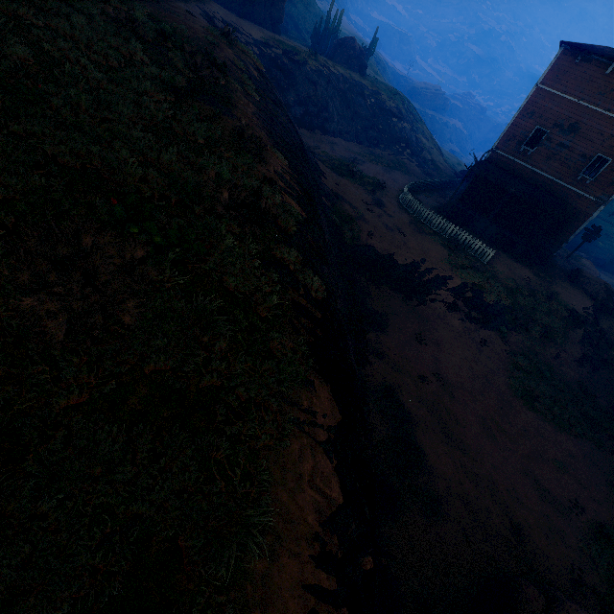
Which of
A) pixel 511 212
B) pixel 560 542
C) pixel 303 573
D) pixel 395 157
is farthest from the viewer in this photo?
pixel 395 157

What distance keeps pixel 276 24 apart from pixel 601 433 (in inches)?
1833

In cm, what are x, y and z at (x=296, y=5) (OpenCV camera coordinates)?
(-170, -5083, 5172)

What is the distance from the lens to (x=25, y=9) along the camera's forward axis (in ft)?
19.5

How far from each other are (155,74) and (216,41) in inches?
324

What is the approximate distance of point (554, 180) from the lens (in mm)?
20797

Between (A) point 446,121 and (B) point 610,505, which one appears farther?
(A) point 446,121

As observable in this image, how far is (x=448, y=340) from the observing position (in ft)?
49.8

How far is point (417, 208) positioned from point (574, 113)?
10.6m

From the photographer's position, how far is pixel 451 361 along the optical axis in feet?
46.5

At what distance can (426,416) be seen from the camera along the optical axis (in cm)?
1122

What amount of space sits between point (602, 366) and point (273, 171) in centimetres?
2355

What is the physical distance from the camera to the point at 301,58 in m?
29.7

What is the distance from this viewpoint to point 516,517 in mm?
9500

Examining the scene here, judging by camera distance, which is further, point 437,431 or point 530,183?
point 530,183

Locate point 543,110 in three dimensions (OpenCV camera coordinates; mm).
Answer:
(15394, -12771, 19984)

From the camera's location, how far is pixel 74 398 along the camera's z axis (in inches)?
106

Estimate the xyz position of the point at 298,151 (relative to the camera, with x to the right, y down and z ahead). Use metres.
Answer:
(-0.36, -6.88, 13.55)

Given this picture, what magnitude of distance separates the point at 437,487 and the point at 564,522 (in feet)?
15.2

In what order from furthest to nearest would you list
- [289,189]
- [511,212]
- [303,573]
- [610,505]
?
[511,212], [610,505], [289,189], [303,573]

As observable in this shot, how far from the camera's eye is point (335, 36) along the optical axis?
4547 centimetres

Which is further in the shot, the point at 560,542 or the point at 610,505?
the point at 610,505

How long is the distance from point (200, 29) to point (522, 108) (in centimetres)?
2038
